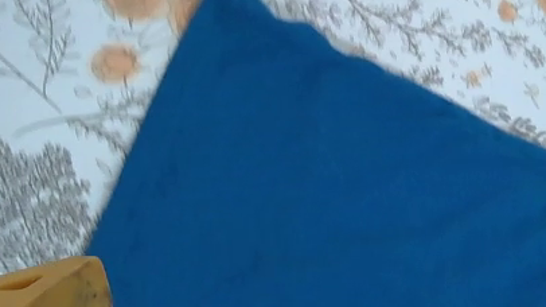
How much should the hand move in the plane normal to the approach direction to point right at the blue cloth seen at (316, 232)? left 1.0 in, down 5.3 in
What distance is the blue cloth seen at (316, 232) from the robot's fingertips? 8.5 in
